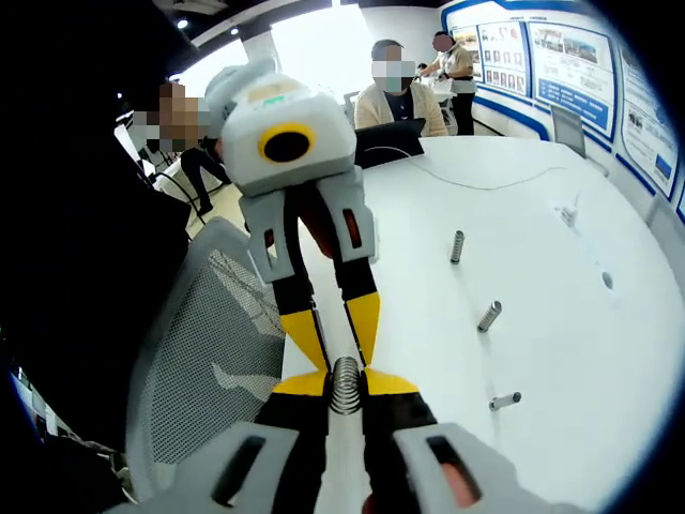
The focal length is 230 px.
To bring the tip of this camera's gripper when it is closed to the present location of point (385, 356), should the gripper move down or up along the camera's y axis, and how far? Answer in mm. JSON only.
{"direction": "down", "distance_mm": 49}

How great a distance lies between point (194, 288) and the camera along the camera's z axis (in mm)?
249

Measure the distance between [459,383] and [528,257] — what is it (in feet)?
0.804

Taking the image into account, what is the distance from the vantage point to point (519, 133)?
1864 millimetres

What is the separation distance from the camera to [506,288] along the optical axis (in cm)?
26.9

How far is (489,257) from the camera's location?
312 millimetres

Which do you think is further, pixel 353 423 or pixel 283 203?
pixel 353 423

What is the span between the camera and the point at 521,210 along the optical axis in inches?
14.21

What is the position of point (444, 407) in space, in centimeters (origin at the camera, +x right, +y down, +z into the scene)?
(10.9, 15.9, 19.7)

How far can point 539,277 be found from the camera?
10.27 inches

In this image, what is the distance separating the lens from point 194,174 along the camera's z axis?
2019mm

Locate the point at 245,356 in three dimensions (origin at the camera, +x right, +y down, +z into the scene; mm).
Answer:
(-144, 130, 280)

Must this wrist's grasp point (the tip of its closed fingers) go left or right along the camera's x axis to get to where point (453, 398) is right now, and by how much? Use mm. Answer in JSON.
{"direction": "right", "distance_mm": 116}

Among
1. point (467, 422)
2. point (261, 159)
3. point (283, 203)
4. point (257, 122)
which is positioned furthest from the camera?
point (467, 422)

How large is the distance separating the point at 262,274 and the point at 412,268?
251 millimetres

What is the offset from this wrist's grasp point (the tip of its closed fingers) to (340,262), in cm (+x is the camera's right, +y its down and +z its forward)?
(-0.8, -6.3, 1.2)

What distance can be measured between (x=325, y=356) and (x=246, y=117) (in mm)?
138

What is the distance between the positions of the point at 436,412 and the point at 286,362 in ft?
0.652

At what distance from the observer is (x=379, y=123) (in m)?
0.878

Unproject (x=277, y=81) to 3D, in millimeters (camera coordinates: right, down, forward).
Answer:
(-35, -92, 82)

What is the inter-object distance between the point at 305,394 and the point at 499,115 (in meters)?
3.696

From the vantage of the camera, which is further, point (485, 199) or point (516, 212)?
point (485, 199)

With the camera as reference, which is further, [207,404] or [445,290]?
[445,290]

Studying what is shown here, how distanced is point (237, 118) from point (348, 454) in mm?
300

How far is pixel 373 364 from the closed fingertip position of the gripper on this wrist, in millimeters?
142

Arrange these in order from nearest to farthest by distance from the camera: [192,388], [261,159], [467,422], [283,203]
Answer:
[261,159], [283,203], [467,422], [192,388]

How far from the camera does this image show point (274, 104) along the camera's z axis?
7.6 centimetres
